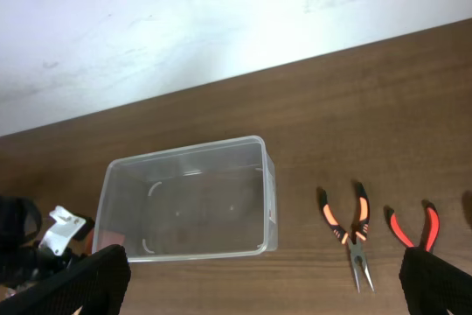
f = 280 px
Would tapping the red-and-black handle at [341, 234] from the right move it closer to the middle of the image?
Answer: Yes.
If the gripper swept sideways toward the red-and-black handle, which of its sides, right or left, would the gripper reach first, as seen from the camera?
Answer: Left.
